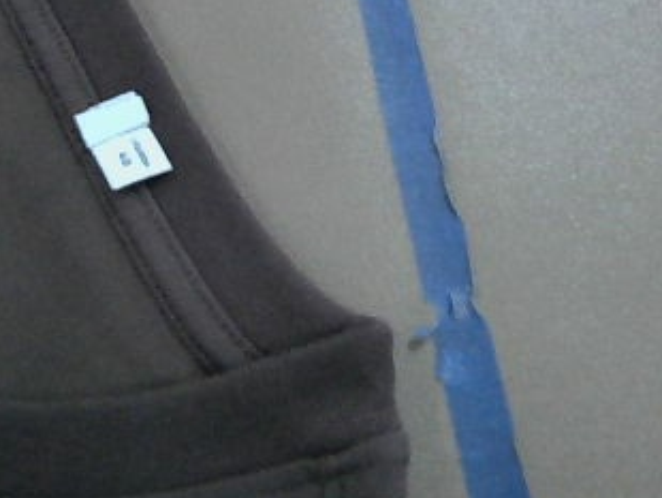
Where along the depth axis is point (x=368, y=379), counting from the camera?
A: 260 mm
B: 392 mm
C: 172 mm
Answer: C: 172 mm
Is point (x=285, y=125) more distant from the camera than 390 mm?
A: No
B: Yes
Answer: A: No
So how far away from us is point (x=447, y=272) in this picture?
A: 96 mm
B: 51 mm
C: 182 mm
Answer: C: 182 mm
